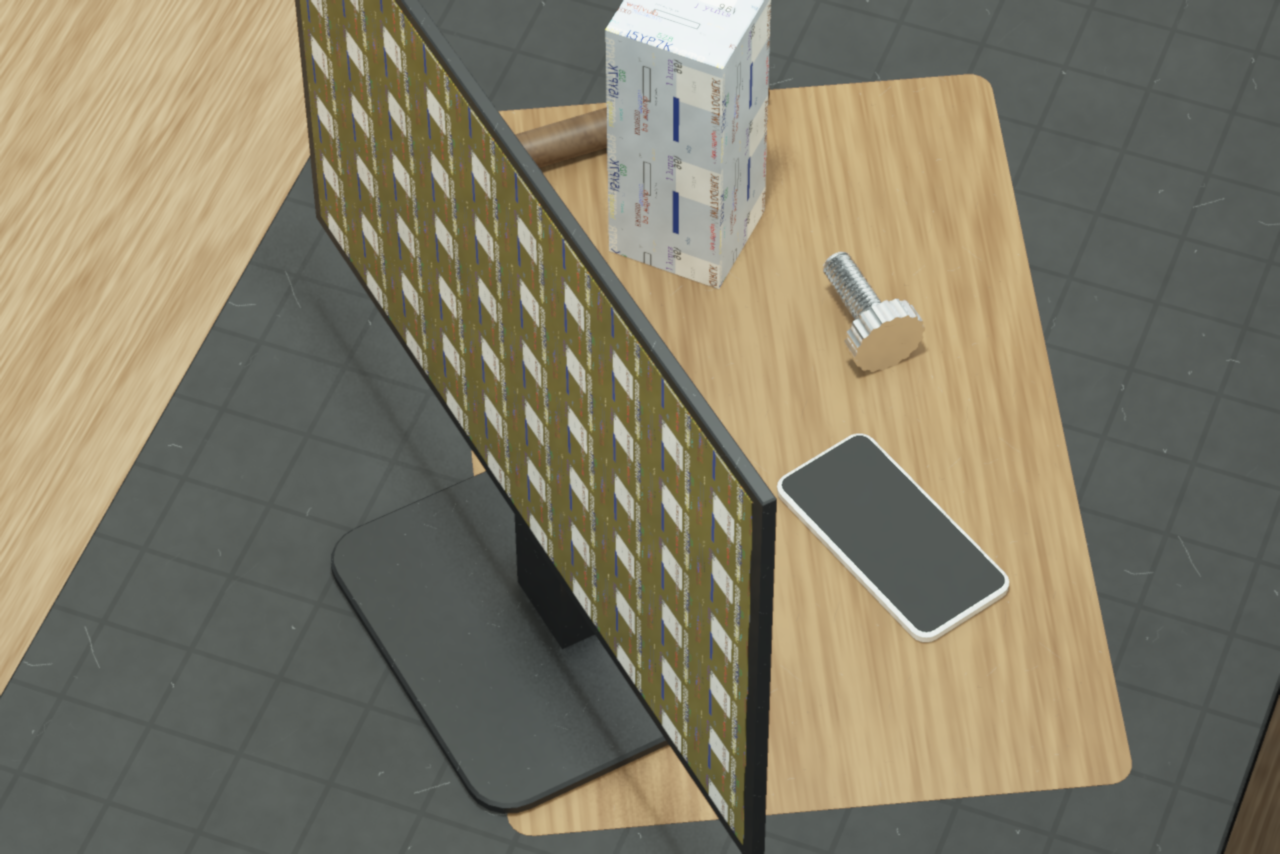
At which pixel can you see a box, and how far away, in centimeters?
(687, 131), 251.8 centimeters

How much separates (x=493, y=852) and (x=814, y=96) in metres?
0.60

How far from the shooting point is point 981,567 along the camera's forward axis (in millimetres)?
2479

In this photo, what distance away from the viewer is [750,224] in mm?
2638

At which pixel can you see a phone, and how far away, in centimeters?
(893, 537), 249.3 centimeters

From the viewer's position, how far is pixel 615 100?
2.53 m

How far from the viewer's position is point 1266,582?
2482mm

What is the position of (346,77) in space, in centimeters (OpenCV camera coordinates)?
(-16.2, -19.3, 233.6)

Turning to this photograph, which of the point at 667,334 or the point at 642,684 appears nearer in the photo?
the point at 642,684

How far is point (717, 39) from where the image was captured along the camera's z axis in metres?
2.48

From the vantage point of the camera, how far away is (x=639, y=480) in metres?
2.14

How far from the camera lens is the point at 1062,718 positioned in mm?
2424

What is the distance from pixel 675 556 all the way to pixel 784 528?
373 millimetres

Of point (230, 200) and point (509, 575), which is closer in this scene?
point (509, 575)

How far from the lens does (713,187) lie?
8.356 feet

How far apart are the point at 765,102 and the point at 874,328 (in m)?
0.15

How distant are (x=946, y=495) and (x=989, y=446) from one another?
46 millimetres

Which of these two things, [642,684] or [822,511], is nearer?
[642,684]

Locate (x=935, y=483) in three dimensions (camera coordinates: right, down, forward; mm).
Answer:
(176, 34, 2527)
